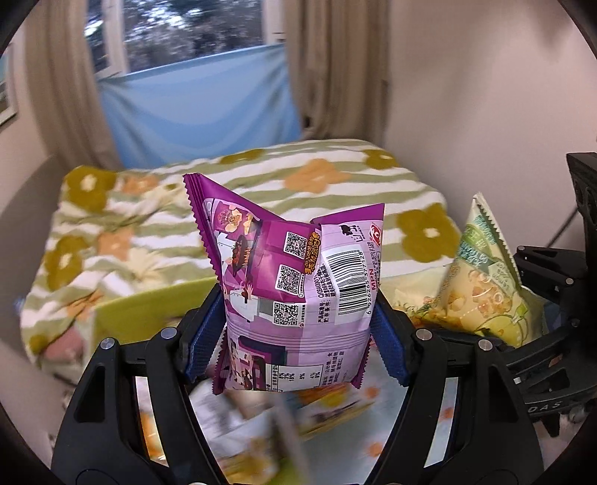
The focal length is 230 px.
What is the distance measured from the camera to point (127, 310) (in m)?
0.266

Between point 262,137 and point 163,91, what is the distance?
0.708 meters

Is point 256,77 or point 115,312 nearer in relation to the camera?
point 115,312

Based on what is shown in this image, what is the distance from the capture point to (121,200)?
0.787 metres

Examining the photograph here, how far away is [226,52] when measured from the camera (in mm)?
960

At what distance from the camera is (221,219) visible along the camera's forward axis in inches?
4.09

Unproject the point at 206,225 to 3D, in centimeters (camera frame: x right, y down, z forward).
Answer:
(-4.5, -0.4, 10.5)

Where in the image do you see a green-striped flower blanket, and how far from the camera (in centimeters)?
(261, 194), 92.8 centimeters

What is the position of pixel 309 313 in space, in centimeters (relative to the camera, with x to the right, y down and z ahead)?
(0.4, 3.6, 9.8)

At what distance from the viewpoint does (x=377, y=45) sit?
0.946 m

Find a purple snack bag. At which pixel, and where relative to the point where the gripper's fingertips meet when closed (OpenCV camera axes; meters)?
(295, 276), offset (-0.002, -0.016, -0.031)

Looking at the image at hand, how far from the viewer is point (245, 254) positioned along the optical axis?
101mm

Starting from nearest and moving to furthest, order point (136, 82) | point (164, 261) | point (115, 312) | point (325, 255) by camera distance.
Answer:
point (325, 255), point (115, 312), point (164, 261), point (136, 82)

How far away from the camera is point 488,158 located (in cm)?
65.8

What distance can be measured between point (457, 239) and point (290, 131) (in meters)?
1.148

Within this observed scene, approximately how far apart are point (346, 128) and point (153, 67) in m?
1.265

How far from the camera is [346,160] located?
1.081 m

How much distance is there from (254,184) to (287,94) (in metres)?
0.685
